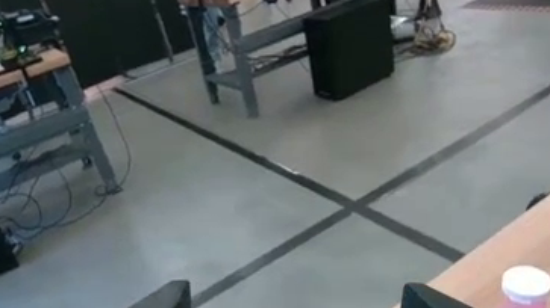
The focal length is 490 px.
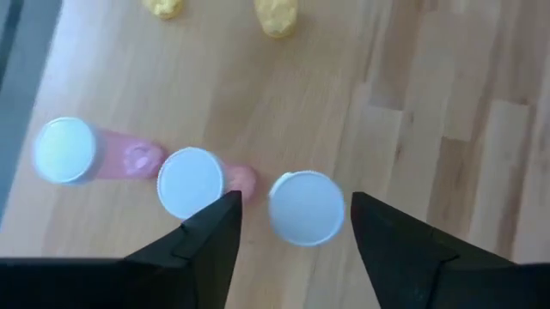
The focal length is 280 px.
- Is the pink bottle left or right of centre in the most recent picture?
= left
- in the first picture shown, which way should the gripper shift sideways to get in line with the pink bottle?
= right
